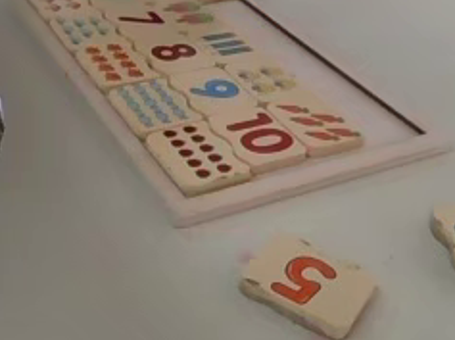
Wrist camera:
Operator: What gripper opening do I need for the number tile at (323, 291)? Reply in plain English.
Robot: 3.5 centimetres
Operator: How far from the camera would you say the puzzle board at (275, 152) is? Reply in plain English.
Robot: I'd estimate 28.2 centimetres.
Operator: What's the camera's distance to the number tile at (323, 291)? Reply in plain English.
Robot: About 22.0 centimetres.
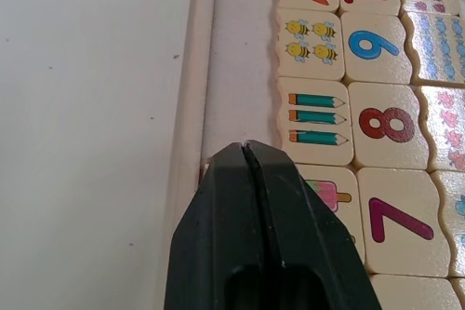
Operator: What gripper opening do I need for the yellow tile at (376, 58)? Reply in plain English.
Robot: 2.6 centimetres
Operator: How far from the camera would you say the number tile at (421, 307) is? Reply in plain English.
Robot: I'd estimate 11.2 centimetres.
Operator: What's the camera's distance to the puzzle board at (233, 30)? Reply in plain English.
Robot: About 15.9 centimetres.
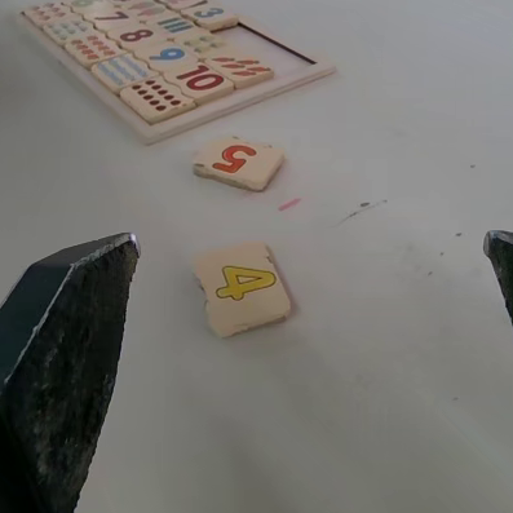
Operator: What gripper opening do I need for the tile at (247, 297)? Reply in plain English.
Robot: 2.5 centimetres
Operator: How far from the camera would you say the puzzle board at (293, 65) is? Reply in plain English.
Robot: I'd estimate 30.0 centimetres.
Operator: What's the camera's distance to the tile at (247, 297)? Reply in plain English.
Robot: About 16.8 centimetres.
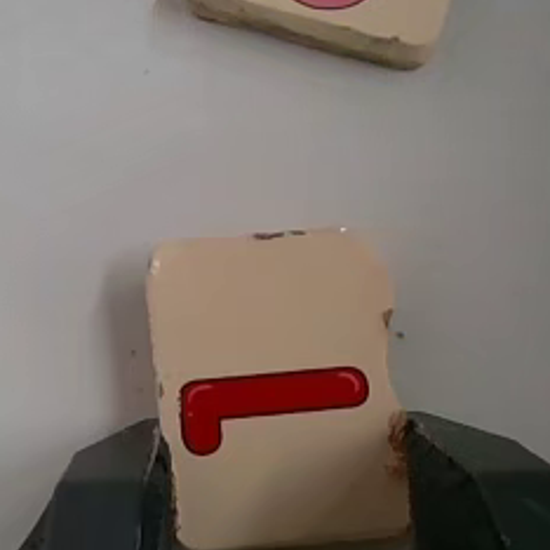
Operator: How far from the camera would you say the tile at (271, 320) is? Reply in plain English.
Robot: I'd estimate 10.0 centimetres.
